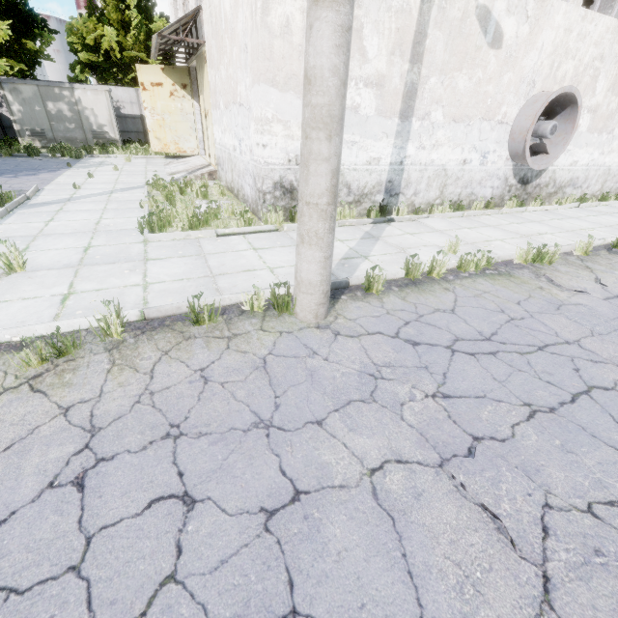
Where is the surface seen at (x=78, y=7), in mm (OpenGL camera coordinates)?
(-45883, 60120, -61562)

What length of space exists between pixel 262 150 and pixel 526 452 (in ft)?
23.5

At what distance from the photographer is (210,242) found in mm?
6504

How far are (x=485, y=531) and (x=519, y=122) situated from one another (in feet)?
37.5

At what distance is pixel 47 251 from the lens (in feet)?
18.6

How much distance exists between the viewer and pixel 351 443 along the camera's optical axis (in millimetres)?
2588

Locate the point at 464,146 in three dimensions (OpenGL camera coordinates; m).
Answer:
(4.66, 4.86, -9.23)

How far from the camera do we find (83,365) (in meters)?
3.21

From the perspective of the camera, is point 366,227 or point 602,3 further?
point 602,3

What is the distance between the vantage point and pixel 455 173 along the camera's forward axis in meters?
9.58

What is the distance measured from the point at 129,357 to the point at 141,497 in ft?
5.37

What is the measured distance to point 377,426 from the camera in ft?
9.03

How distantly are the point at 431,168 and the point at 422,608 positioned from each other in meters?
9.88

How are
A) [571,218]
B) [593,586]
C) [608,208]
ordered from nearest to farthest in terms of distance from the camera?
[593,586] < [571,218] < [608,208]

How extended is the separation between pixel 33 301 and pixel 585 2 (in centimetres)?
3442

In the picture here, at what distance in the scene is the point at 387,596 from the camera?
1760 mm

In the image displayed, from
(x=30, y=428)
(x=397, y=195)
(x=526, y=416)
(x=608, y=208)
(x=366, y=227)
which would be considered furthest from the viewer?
(x=608, y=208)

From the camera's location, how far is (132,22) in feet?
70.3

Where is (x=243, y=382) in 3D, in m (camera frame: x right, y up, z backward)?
(-0.66, -0.75, -3.12)

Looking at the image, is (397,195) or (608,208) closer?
(397,195)

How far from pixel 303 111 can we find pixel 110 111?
78.2ft

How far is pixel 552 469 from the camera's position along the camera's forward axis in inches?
97.7

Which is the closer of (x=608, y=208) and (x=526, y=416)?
(x=526, y=416)
